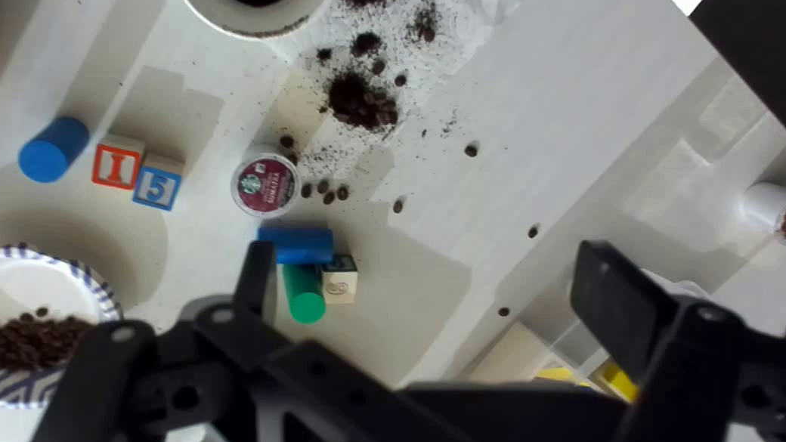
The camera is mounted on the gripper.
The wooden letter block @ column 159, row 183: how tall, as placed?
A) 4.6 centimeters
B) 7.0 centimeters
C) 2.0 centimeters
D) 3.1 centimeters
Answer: D
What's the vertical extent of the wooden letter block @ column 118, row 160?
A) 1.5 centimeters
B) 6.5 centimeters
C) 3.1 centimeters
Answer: C
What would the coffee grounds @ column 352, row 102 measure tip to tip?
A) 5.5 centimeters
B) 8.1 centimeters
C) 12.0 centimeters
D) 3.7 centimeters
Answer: A
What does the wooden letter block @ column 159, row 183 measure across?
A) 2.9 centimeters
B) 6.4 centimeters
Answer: A
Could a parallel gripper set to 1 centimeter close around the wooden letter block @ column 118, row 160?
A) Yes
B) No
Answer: B
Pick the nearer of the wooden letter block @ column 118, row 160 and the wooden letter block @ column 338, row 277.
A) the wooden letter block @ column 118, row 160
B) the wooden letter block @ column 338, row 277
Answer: A
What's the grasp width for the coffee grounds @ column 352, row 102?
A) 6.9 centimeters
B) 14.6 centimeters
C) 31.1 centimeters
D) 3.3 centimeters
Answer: D
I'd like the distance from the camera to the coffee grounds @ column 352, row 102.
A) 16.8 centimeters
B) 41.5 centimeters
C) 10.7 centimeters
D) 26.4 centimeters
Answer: B
